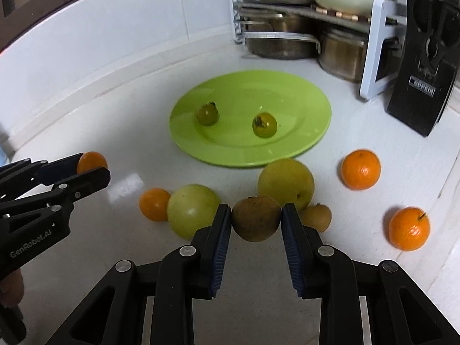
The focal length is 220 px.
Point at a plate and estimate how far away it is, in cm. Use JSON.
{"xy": [235, 143], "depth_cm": 25.9}
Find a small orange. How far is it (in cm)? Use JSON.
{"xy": [154, 204], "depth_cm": 17.6}
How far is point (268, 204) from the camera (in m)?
0.115
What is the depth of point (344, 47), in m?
0.333
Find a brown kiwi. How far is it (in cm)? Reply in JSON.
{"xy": [256, 218], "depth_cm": 11.1}
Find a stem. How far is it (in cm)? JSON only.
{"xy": [422, 216], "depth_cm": 13.8}
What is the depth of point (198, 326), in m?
0.123
